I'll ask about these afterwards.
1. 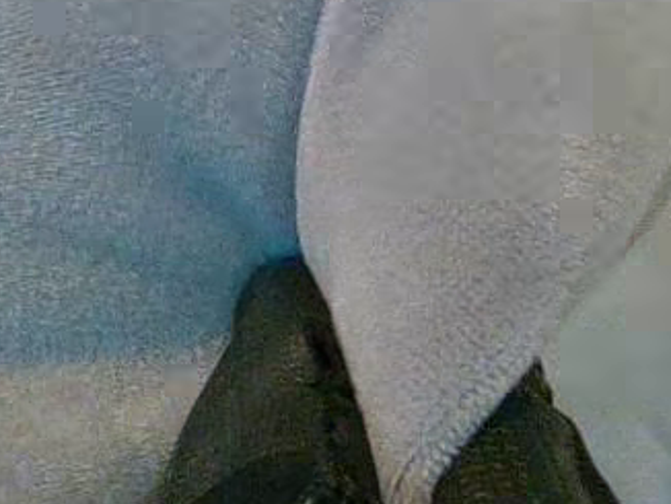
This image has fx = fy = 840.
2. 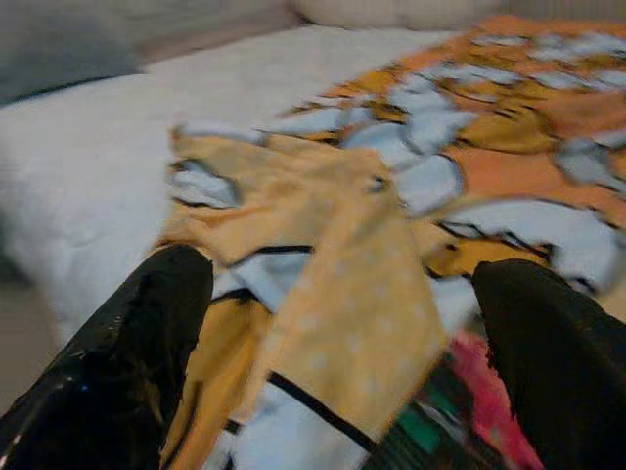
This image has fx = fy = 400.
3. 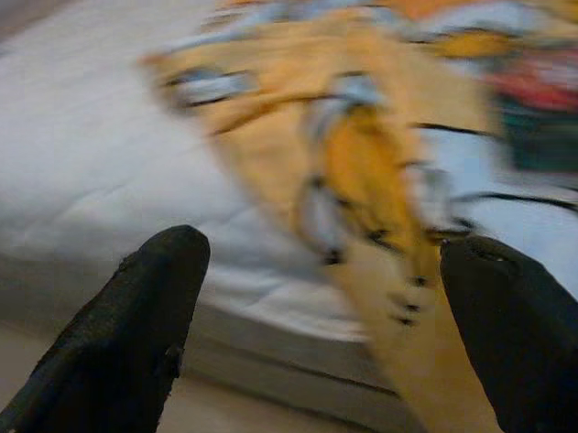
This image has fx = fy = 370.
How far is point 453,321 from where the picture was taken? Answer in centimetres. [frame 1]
~6.8 centimeters
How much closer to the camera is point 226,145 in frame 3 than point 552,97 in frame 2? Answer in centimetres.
19.5 centimeters
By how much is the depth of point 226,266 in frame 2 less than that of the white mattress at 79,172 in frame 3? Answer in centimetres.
20.8 centimeters
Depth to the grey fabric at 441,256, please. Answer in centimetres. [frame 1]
~7.0 centimeters
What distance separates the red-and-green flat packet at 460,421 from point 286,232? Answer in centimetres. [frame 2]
~16.6 centimeters
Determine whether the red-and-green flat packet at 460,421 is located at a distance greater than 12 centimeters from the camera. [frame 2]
Yes
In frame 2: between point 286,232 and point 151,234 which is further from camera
Point 151,234
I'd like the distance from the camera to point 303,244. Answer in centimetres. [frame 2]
~29.4 centimeters
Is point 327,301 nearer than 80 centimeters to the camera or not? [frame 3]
Yes
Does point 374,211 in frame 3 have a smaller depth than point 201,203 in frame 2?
Yes
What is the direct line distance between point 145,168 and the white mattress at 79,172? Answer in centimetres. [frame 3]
~11.3 centimeters
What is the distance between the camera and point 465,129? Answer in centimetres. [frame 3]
~30.5 centimeters
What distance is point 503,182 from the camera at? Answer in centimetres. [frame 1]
~7.1 centimeters
